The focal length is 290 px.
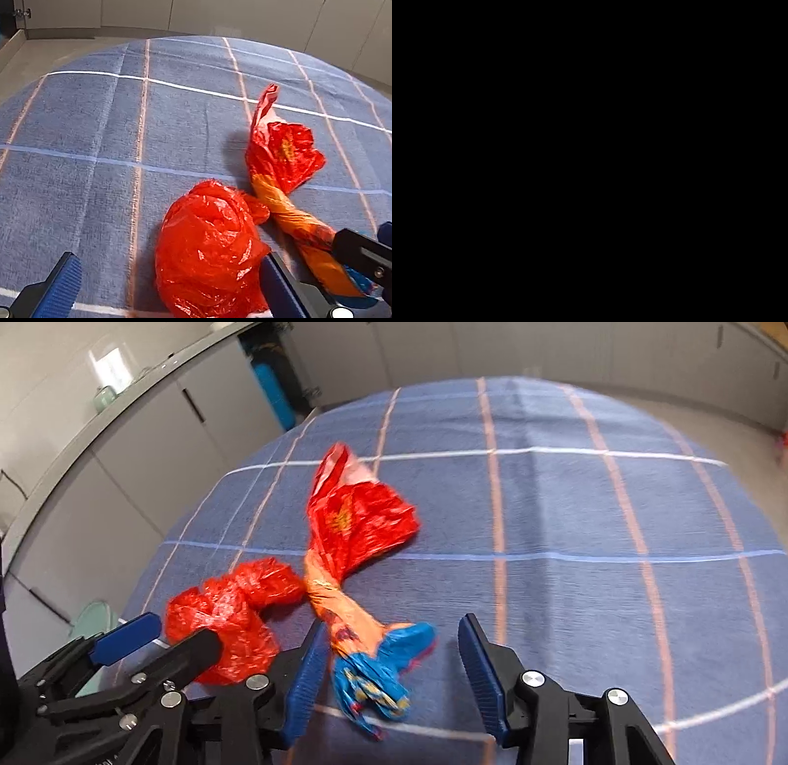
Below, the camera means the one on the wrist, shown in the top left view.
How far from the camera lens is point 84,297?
0.405 feet

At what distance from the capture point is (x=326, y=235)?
15.4 centimetres

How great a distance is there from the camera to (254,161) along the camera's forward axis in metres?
0.19

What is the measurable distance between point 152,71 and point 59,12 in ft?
4.91

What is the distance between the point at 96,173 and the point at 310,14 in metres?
1.76

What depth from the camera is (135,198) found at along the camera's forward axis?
0.17 metres

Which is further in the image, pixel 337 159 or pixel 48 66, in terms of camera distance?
pixel 48 66

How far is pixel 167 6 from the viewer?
144.7 cm

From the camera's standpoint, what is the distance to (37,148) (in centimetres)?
17.2

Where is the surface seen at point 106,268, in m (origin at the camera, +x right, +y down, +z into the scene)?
(-0.045, 0.056, 0.137)

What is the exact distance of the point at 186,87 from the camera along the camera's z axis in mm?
254

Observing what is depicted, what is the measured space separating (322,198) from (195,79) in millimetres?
151

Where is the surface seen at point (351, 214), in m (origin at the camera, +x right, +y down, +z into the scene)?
(0.122, 0.041, 0.203)

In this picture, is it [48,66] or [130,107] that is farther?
[48,66]

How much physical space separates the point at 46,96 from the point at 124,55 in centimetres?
9.2

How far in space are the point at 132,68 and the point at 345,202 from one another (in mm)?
215

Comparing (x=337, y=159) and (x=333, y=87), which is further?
(x=333, y=87)

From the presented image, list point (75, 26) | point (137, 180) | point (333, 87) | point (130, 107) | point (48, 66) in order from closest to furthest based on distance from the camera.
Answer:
point (137, 180)
point (130, 107)
point (333, 87)
point (48, 66)
point (75, 26)

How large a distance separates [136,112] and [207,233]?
13.3cm

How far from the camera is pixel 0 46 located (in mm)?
1181

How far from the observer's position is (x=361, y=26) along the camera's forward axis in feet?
5.05

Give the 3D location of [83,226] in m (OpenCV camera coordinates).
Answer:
(-0.061, 0.036, 0.149)

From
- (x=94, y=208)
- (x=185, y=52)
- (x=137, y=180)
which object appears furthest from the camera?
(x=185, y=52)
